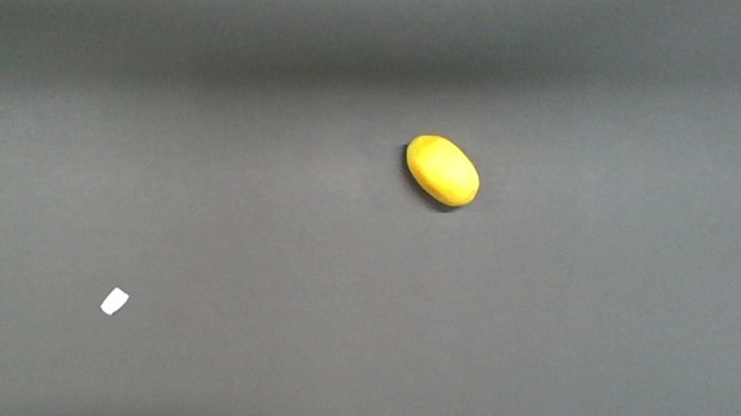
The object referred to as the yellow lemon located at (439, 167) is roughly 0.078 m long.
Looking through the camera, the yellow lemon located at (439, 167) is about 0.533 m away.
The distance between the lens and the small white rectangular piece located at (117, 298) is 0.583 m.
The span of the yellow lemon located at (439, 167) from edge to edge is 0.048 m.
